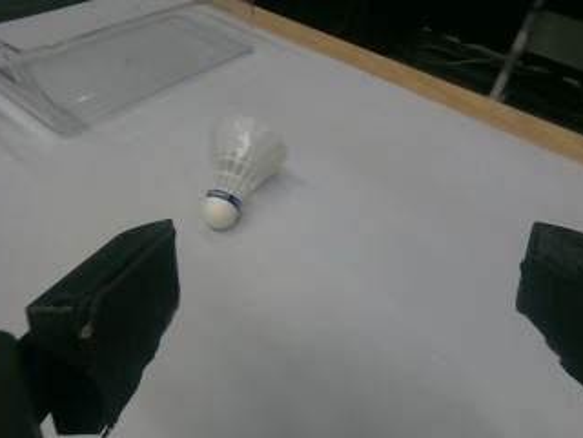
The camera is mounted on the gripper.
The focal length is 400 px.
Depth reading at the shuttlecock at pixel (239,166)? In cm, please. Just the number.
=> 28.8
hey which is further back, the spot at pixel (310,354) or the spot at pixel (456,230)
=> spot at pixel (456,230)
How far from the camera would you say the spot at pixel (312,413) is? In cm, please. Just the number.
=> 21.0
The spot at pixel (277,309) is how far from the camera? In cm, please. Just the number.
=> 25.1
distance from the shuttlecock at pixel (239,166) to the spot at pixel (418,400)? In cm, please. Just the number.
=> 18.9
Estimate how far from the lens the spot at pixel (301,384) is. In cm, please. Just the number.
=> 22.0
Pick the farther one: the spot at pixel (416,108) or the spot at pixel (418,400).
=> spot at pixel (416,108)
